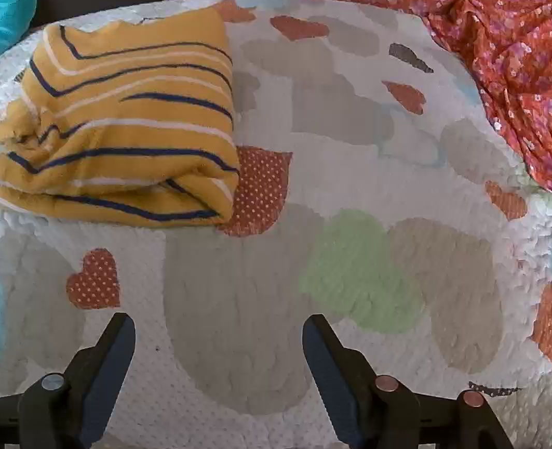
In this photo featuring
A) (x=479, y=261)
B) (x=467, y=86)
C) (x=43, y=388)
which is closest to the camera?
(x=43, y=388)

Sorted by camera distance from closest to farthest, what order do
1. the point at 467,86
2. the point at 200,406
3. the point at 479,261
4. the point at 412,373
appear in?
1. the point at 200,406
2. the point at 412,373
3. the point at 479,261
4. the point at 467,86

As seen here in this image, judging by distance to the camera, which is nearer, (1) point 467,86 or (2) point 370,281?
(2) point 370,281

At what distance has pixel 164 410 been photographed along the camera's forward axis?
152mm

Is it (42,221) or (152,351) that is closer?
(152,351)

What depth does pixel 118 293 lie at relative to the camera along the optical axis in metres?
0.18

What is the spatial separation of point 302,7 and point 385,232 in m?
0.43

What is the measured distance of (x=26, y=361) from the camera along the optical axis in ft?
0.49

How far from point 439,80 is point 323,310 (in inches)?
15.32

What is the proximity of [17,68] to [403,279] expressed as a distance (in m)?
0.59

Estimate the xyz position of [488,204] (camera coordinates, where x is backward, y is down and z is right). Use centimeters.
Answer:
(-27.3, -2.1, 21.9)

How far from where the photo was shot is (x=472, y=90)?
39.7 centimetres

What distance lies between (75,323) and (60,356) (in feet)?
0.08

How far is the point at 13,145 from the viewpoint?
0.579 ft

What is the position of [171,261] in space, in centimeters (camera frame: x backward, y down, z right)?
(-20.2, 2.5, -6.9)

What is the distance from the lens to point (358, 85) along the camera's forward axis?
34.6cm

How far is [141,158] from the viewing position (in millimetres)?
187

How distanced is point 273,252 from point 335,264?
0.04 metres

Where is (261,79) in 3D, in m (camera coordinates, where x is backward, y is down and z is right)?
(-0.330, -0.161, -0.011)

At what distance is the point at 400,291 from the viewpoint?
213 mm

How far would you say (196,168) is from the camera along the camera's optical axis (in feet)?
0.65

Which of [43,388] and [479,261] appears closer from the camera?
[43,388]
